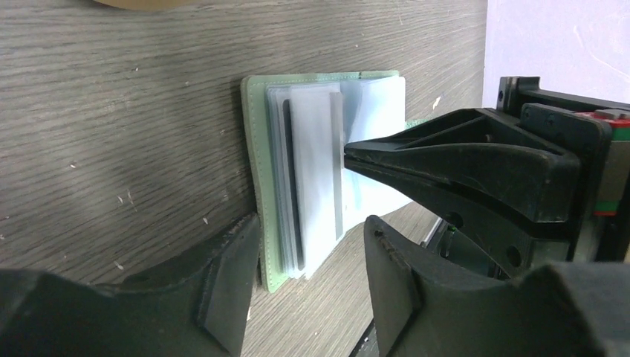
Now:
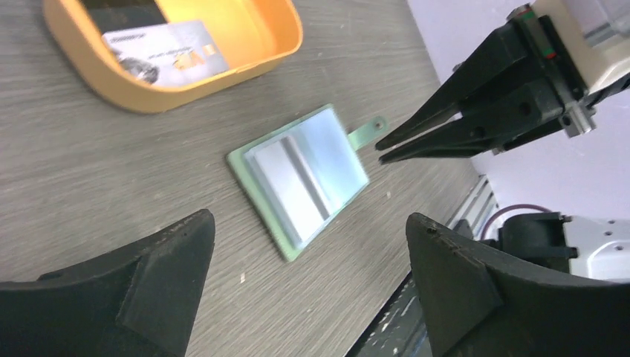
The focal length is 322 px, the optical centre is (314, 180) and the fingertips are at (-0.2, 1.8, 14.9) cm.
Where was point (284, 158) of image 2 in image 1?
[326, 131]
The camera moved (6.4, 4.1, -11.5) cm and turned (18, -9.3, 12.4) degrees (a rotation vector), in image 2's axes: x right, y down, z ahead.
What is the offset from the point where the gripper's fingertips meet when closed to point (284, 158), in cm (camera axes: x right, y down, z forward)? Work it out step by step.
In image 1: (326, 131)
Lens distortion: small
Corrected for the turn = (326, 131) rotated by (-18, 9.3, -12.4) degrees = (379, 225)
Shift in x = 379 − 284 = 95 px
Pixels from centre = 379 − 314 = 65 px
Depth = (focal length × move right − pixels from centre × move ahead) / shift = (322 × 6.4 − 65 × (-11.5)) / 95 = (2060.8 − (-747.5)) / 95 = 2808.3 / 95 = 29.6 cm
Right of the camera = (x − centre x) × depth / focal length = (284 − 314) × 29.6 / 322 = -2.8 cm
Down from the camera = (y − centre y) × depth / focal length = (158 − 180) × 29.6 / 322 = -2.0 cm
From the fingertips = (right, down, depth) − fingertips = (-2.8, -2.0, 29.6) − (-0.2, 1.8, 14.9) = (-2.6, -3.8, 14.7) cm
Between the fingers? no
